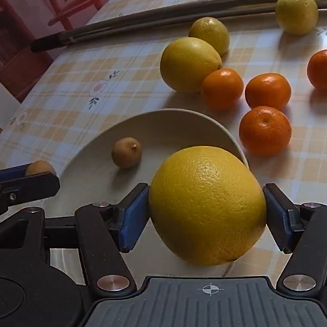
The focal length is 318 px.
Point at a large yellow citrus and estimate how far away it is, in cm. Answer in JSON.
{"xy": [209, 206], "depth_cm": 11.1}
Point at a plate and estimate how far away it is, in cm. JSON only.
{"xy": [154, 117], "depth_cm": 28.8}
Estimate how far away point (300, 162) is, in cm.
23.1
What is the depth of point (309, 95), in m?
0.269
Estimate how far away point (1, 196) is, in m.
0.172
